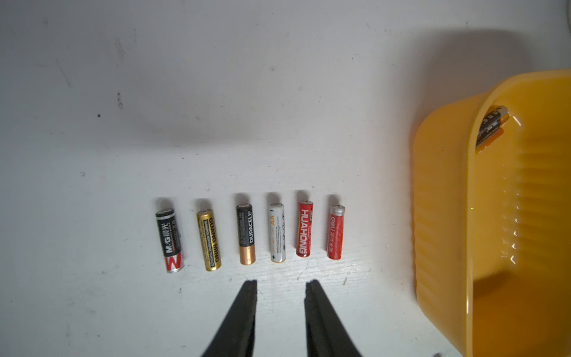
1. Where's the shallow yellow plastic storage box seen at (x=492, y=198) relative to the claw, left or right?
right
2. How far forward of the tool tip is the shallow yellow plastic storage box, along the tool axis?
12.9 cm
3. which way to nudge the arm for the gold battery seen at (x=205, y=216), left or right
left
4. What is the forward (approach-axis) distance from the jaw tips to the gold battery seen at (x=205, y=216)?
6.9 cm
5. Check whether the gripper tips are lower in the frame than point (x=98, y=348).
no
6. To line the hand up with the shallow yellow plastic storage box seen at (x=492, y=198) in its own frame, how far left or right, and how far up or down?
23.9 cm right and 3.7 cm down
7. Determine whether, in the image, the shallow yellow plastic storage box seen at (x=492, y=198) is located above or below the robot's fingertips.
above
